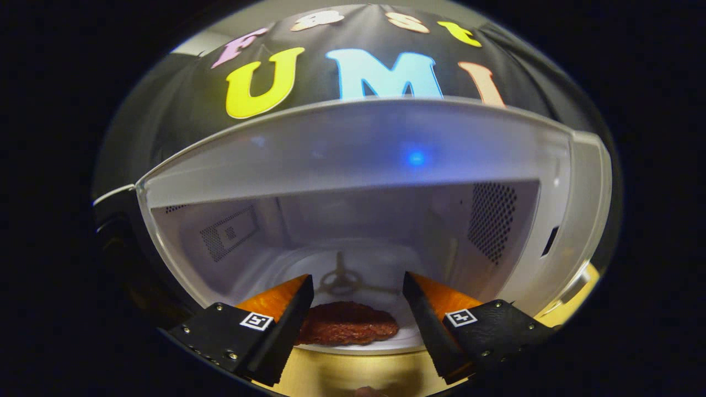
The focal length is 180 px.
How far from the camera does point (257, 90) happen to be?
0.384 metres

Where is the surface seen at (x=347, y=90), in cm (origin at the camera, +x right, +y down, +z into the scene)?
(-2.9, -34.7, 38.0)

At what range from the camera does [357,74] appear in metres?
0.365

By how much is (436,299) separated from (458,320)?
33 millimetres

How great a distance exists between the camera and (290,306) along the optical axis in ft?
0.296

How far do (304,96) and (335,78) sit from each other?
0.104 meters

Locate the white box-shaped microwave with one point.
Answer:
[358,149]

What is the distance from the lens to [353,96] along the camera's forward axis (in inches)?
15.15

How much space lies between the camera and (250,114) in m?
0.405

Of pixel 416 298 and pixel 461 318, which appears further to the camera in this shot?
pixel 416 298

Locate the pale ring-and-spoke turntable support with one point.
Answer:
(342,280)

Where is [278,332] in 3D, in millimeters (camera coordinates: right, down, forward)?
(-39, 71, 61)

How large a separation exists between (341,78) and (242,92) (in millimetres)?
340

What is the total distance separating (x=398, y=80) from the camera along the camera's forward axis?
0.363 meters

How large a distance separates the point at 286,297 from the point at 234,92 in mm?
696

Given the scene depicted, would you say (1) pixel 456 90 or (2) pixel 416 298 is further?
(1) pixel 456 90

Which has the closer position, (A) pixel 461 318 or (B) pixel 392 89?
(A) pixel 461 318

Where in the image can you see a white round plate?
[408, 337]

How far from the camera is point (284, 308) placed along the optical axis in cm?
8.6

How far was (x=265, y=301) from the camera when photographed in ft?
0.294
